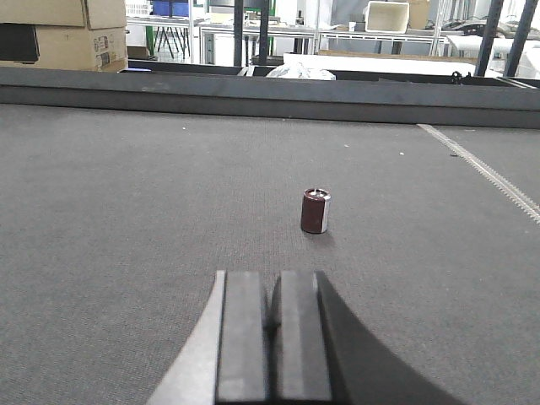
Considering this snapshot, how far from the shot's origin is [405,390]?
7.0 cm

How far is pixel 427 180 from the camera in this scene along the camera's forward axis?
613 millimetres

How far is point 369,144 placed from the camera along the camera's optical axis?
762mm

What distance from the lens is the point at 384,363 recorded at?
78 mm

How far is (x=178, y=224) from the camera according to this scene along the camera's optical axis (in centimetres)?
46.6

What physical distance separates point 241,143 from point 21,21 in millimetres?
521

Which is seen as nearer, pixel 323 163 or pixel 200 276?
pixel 200 276

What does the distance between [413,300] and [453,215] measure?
193mm

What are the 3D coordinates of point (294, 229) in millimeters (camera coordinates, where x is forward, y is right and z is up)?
(467, 27, -46)

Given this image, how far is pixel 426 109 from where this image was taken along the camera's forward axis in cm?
89.8

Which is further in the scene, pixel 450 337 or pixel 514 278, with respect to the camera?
pixel 514 278

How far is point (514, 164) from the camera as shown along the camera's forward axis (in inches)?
27.37

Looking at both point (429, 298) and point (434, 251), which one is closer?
point (429, 298)

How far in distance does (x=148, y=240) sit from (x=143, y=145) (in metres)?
0.30

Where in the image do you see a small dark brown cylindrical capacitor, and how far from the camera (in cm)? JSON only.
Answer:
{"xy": [316, 212], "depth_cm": 44.6}

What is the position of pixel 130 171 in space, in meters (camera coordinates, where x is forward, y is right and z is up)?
(0.593, -0.197, 0.023)

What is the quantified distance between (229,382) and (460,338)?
0.30m

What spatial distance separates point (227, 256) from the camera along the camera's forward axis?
413 millimetres

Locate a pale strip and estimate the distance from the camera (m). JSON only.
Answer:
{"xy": [485, 169], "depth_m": 0.670}
